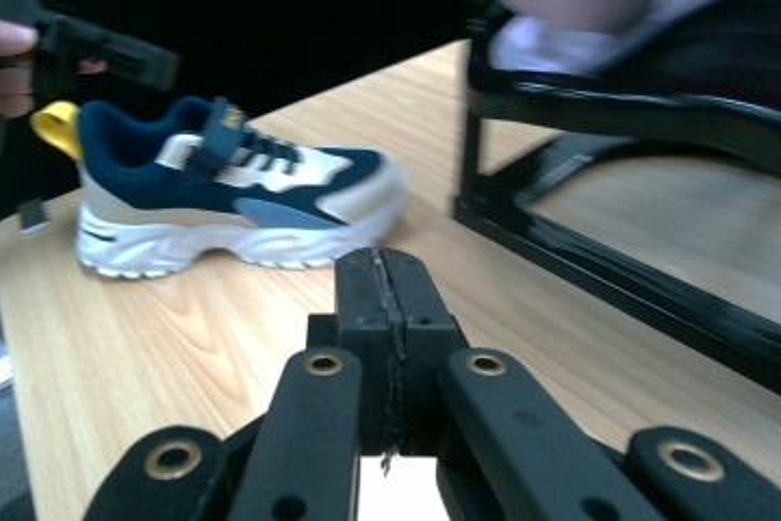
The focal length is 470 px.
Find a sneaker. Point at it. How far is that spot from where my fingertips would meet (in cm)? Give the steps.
Where the fingertips would meet: at (372, 287), depth ≈ 11.2 cm
Sneaker: at (196, 185), depth ≈ 27.3 cm
Ahead = object depth − fingertip depth = 27.3 − 11.2 = 16.1 cm
Right of the fingertips ≈ -8.9 cm
Down from the fingertips ≈ -4.9 cm
Total distance = √(ahead² + right² + down²) = √(16.1² + (-8.9)² + (-4.9)²) = 19.0 cm
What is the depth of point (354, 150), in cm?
31.5
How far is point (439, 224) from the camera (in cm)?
32.2
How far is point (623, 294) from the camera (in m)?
0.244
